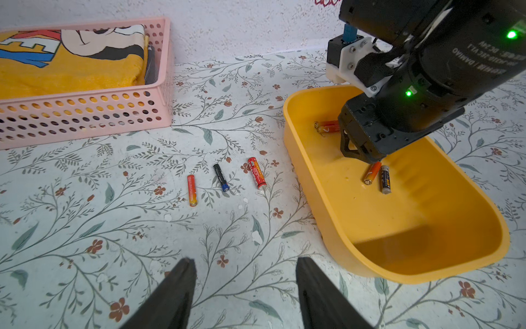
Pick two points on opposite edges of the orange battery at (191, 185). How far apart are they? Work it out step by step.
Real size ≈ 4.4 cm
Opposite edges: (190, 174), (193, 206)
Apparent size = √((193 − 190)² + (206 − 174)²) = 32 px
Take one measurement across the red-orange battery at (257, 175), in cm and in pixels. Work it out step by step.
Real size ≈ 4.9 cm
Opposite edges: (250, 157), (263, 188)
Apparent size = √((263 − 250)² + (188 − 157)²) = 34 px
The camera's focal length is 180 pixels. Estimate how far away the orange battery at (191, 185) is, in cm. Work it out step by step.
Depth = focal length × real size ÷ apparent size = 180 × 4.4 ÷ 32 = 24.8 cm
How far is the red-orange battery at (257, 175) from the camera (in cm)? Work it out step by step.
Depth = focal length × real size ÷ apparent size = 180 × 4.9 ÷ 34 = 25.9 cm
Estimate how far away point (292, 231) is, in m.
0.230
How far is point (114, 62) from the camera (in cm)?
30.6
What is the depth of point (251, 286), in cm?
19.7
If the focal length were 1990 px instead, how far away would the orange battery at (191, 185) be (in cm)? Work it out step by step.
Depth = focal length × real size ÷ apparent size = 1990 × 4.4 ÷ 32 = 273.6 cm
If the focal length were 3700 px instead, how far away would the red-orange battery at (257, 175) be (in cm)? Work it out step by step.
Depth = focal length × real size ÷ apparent size = 3700 × 4.9 ÷ 34 = 533.2 cm
